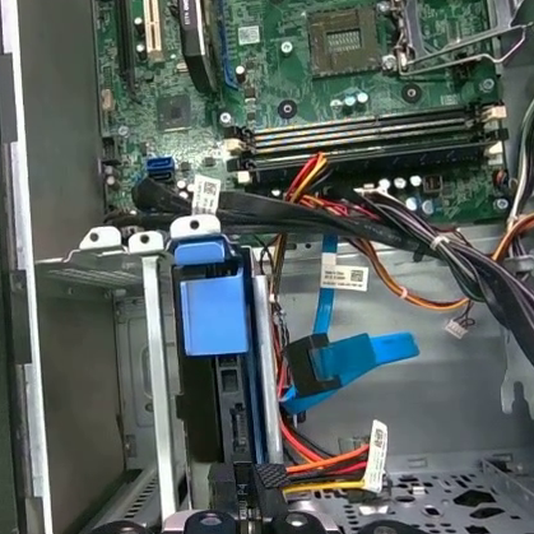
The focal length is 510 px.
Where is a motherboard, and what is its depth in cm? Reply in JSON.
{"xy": [343, 59], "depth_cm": 30.9}
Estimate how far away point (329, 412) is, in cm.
32.0
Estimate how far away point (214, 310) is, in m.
0.173
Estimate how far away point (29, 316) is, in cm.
17.1
